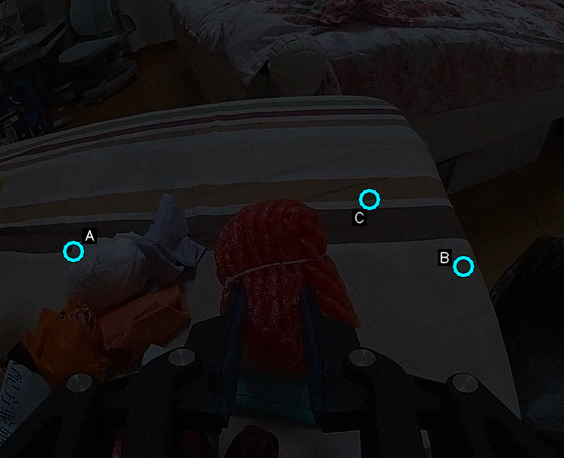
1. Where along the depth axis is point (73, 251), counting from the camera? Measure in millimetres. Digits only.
166
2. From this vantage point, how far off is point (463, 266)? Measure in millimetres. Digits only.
184
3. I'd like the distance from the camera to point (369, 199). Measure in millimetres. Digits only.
225
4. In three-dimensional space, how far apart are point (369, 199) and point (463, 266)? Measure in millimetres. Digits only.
79
